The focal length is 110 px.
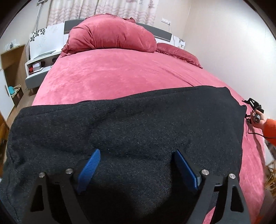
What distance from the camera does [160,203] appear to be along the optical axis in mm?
74

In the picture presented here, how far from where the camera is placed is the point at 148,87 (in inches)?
10.94

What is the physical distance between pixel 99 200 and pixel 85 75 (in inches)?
12.46

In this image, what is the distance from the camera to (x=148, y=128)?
133mm

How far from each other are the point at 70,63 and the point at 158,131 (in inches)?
19.72

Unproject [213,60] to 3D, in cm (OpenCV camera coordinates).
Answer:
(147.1, -114.4, 139.3)

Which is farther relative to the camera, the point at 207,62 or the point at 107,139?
the point at 207,62

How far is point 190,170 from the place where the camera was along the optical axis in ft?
0.228

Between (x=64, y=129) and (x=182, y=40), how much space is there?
8.671ft

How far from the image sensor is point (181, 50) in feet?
3.621

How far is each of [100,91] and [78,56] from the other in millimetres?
475

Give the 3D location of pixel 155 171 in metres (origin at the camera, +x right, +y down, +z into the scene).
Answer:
(0.019, 0.053, 0.098)

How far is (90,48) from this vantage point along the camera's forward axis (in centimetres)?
61.6

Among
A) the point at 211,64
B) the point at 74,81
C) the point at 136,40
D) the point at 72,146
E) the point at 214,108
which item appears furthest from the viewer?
the point at 211,64

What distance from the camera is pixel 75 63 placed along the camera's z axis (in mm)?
371

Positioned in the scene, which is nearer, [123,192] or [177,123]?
[123,192]

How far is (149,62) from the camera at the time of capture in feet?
1.678
